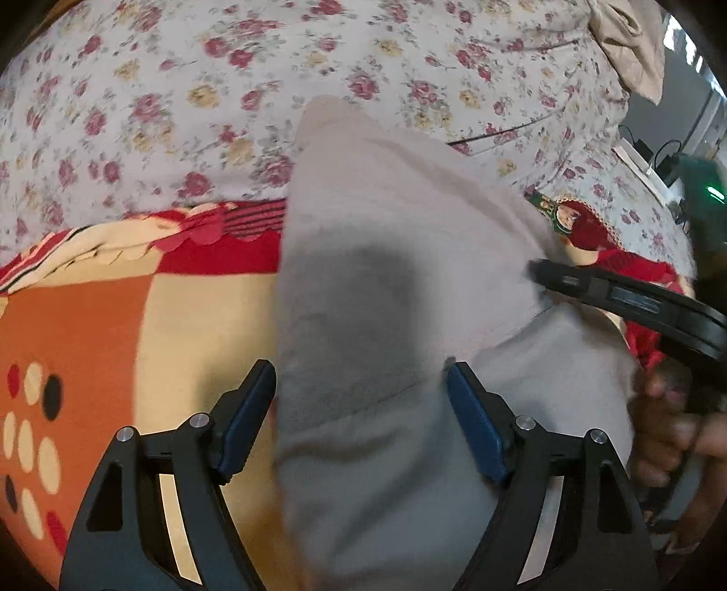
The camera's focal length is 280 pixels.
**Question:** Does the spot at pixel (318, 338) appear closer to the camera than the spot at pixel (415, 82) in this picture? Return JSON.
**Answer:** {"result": true}

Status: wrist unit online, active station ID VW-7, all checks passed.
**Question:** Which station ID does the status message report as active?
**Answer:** The active station ID is VW-7.

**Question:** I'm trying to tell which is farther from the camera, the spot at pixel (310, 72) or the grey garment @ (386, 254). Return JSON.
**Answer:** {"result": "spot at pixel (310, 72)"}

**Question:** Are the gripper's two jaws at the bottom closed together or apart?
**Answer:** Apart

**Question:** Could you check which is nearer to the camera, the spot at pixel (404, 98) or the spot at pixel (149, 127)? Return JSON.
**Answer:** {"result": "spot at pixel (149, 127)"}

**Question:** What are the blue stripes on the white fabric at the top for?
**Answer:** The white fabric at the top has a floral print, not blue stripes.

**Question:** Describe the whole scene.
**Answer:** A grey cloth lies bunched up between the two dark jaws of a gripper, over a colourful orange, yellow and red fabric. Behind it is a white fabric printed with pink and yellow flowers. At the right, a hand is next to another black device that reaches toward the cloth.

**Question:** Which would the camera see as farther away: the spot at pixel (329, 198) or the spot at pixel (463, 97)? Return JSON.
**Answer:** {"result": "spot at pixel (463, 97)"}

